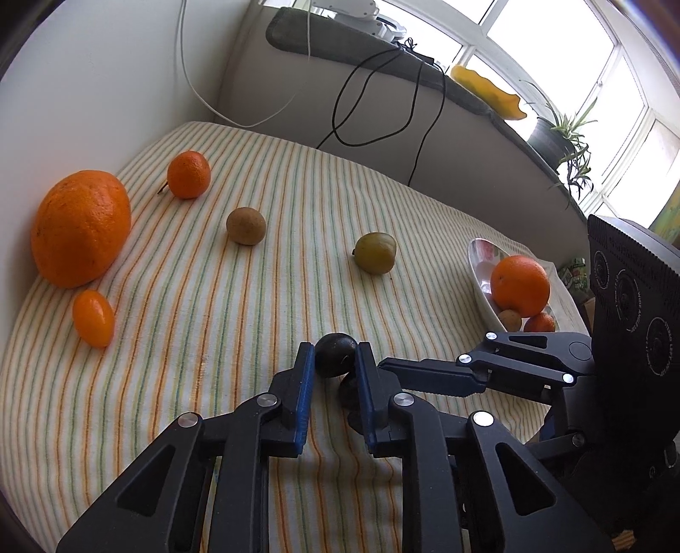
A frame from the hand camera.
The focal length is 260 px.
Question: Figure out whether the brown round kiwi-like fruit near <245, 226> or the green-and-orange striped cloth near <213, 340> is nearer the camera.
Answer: the green-and-orange striped cloth

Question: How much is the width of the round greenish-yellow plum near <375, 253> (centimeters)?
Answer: around 3.2 cm

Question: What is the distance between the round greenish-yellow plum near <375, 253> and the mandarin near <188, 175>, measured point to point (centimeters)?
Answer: around 15.0 cm

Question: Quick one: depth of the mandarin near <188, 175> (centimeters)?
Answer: around 15.6 cm

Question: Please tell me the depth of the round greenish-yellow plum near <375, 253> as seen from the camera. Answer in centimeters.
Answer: around 18.8 cm

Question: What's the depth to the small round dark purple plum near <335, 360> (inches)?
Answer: around 4.6 in

